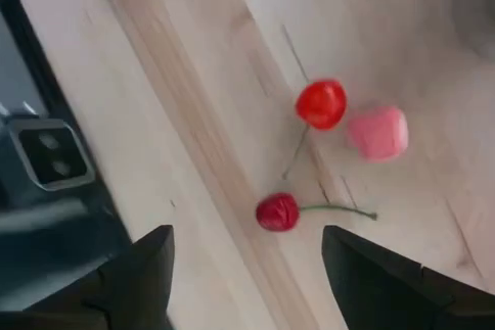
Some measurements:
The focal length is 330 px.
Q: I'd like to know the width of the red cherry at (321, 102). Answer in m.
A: about 0.024 metres
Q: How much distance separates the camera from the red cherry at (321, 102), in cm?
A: about 16.3 centimetres
